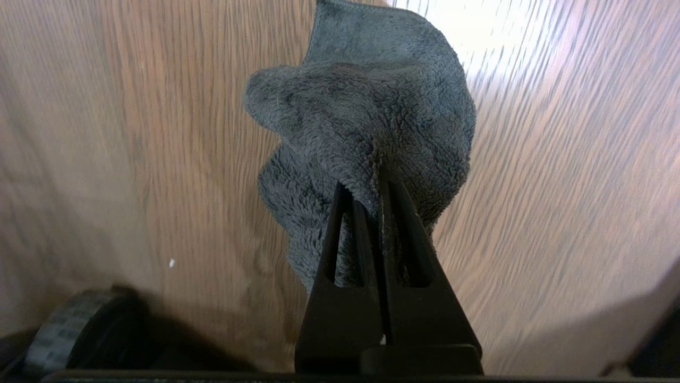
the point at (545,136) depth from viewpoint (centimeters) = 31.9
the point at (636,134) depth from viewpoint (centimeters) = 31.0
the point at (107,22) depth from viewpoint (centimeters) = 32.3
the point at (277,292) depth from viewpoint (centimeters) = 45.0
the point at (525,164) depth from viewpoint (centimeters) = 33.4
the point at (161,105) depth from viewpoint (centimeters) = 35.3
